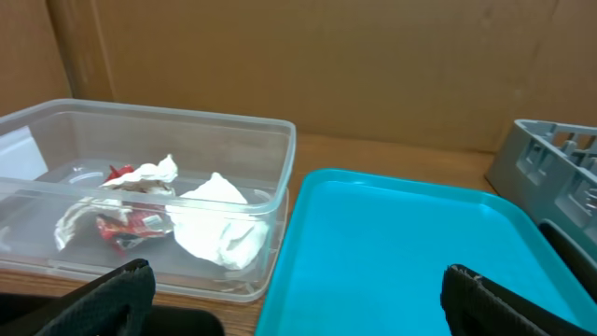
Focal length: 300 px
(1) What's the distance from my viewpoint to the surface at (508, 250)?
[A] 75.9 centimeters [B] 160.6 centimeters [C] 35.9 centimeters
Solution: [C]
(2) What is the range offset of the surface at (2, 169) behind the surface at (173, 203)?
[A] 9.9 centimeters [B] 15.3 centimeters
Solution: [A]
(3) Camera-to-surface at (281, 316) range?
[A] 18.3 centimeters [B] 37.7 centimeters [C] 12.8 centimeters [D] 26.3 centimeters
Solution: [D]
(4) Distance of the surface at (59, 150) from the lens?
[A] 23.7 centimeters [B] 40.9 centimeters
Solution: [B]
(5) The surface at (431, 47) — depth?
[A] 74.5 centimeters [B] 51.2 centimeters [C] 24.2 centimeters [D] 35.2 centimeters
Solution: [B]
(6) distance the surface at (281, 316) and the surface at (50, 189)
[A] 15.5 centimeters [B] 22.2 centimeters
Solution: [B]
(7) need distance the surface at (2, 169) to the surface at (508, 250)
[A] 59.1 centimeters [B] 34.1 centimeters [C] 102.6 centimeters
Solution: [A]
